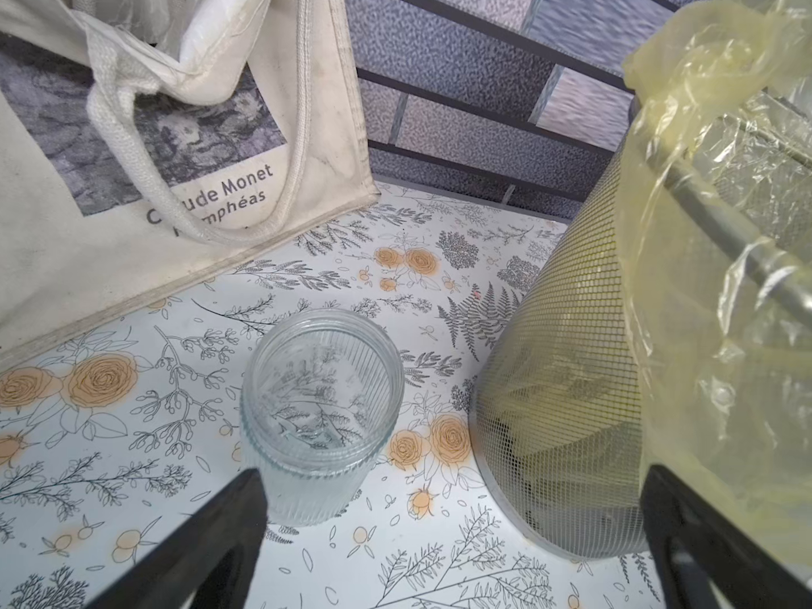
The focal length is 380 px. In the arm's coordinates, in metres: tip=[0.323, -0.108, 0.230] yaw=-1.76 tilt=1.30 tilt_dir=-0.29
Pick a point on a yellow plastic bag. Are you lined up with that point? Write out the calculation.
Yellow plastic bag: pixel (808, 318)
Where the gripper would land if it went straight down: below the picture
Gap right in the picture ≈ 0.101 m
Gap up in the picture ≈ 0.041 m
Picture right, in the arm's axes = (cos(yaw), sin(yaw)) = (cos(-1.76), sin(-1.76)) = (-0.188, -0.982)
Picture up, in the arm's axes = (-sin(yaw), cos(yaw)) = (0.982, -0.188)
Move = gap right × picture right + gap up × picture up = 0.101 × (-0.188, -0.982) + 0.041 × (0.982, -0.188) = (0.021, -0.107) m
Target = tip + move = (0.323, -0.108) + (0.021, -0.107) = (0.344, -0.215) m
Length of the move = √(0.021² + (-0.107)²) = 0.109 m
Lined up (within 0.02 m)? 0.109 ≥ 0.02, so no
